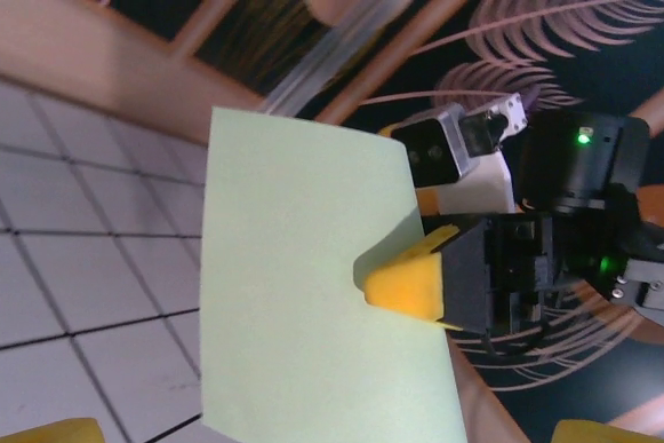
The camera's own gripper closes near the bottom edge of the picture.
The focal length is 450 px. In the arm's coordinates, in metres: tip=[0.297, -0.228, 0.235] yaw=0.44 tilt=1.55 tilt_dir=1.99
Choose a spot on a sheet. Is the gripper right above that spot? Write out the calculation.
Sheet: pixel (298, 286)
Where the gripper would land: below the picture
Error right in the picture ≈ 0.020 m
Error up in the picture ≈ 0.139 m
Picture right, in the arm's axes = (cos(yaw), sin(yaw)) = (cos(0.44), sin(0.44)) = (0.905, 0.426)
Picture up, in the arm's axes = (-sin(yaw), cos(yaw)) = (-0.426, 0.905)
Move = error right · picture right + error up · picture up = 0.020 · (0.905, 0.426) + 0.139 · (-0.426, 0.905) = (-0.041, 0.134) m
New position = tip + move = (0.297, -0.228) + (-0.041, 0.134) = (0.256, -0.094) m
Distance to move = √((-0.041)² + 0.134²) = 0.140 m
Lined up (within 0.02 m)? 0.140 ≥ 0.02, so no
